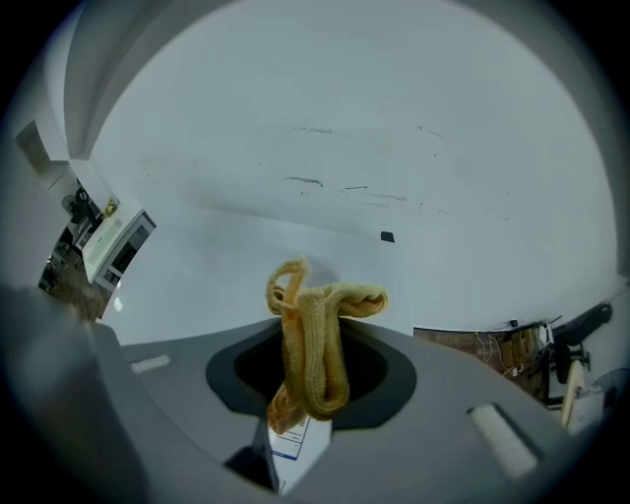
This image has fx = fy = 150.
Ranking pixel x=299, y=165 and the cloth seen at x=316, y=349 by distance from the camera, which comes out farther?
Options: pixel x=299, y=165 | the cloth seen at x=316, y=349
pixel x=299, y=165
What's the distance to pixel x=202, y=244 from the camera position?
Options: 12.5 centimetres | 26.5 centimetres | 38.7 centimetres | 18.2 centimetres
18.2 centimetres
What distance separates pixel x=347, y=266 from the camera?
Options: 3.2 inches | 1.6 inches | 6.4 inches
6.4 inches
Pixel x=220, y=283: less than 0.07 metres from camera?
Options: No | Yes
No
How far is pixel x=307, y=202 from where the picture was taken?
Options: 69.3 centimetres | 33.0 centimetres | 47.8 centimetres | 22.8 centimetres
33.0 centimetres
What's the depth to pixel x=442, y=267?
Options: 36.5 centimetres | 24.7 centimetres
36.5 centimetres
